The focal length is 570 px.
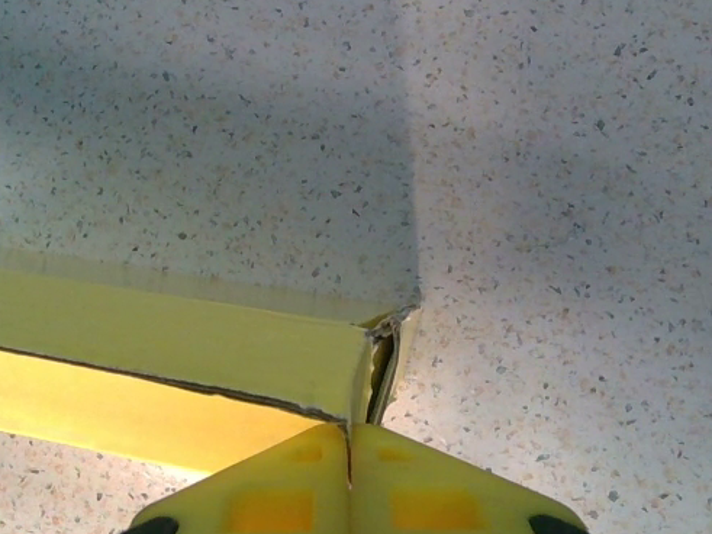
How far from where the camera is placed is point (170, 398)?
0.092 meters

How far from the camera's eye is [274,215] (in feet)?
0.801

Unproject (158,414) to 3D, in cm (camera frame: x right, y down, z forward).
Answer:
(-3.3, 2.5, 9.6)

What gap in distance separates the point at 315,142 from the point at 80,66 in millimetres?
122

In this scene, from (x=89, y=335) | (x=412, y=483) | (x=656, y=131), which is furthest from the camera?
(x=656, y=131)

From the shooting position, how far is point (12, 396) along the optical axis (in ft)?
0.337

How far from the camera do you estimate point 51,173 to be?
26.0 centimetres

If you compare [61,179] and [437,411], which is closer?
[437,411]

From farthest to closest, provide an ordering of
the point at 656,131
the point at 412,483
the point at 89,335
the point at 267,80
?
the point at 267,80 > the point at 656,131 > the point at 89,335 > the point at 412,483

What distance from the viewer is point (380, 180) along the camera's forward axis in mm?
238

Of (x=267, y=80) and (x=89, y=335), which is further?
(x=267, y=80)

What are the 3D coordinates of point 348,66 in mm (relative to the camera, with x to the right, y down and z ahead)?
(-3, -87, 243)

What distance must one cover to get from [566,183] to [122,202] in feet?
0.631

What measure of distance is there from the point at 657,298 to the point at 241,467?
0.196 metres

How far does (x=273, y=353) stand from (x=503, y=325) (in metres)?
0.151

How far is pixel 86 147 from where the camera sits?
25.8 centimetres

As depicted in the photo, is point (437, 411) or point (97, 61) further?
point (97, 61)

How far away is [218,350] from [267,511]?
0.033 m

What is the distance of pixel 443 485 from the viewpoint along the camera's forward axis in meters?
0.072

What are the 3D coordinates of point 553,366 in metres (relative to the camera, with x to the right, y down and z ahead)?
(0.077, 0.039, 0.225)

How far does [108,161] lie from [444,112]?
0.153 m

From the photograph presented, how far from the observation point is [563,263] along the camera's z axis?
8.92 inches

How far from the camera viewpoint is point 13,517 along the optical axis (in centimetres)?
25.4
